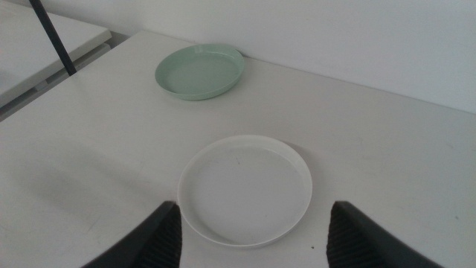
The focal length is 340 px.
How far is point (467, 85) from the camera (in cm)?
52.1
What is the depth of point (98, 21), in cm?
99.5
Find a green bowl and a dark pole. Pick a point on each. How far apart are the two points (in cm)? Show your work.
Green bowl: at (198, 71), depth ≈ 70.8 cm
Dark pole: at (55, 40), depth ≈ 71.4 cm
Offset across the image ≈ 31.1 cm
Depth offset = 71.4 - 70.8 = 0.6 cm
Total distance = sqrt(offset across the image^2 + depth offset^2) = sqrt(31.1^2 + 0.6^2) = 31.1 cm
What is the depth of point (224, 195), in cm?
47.7
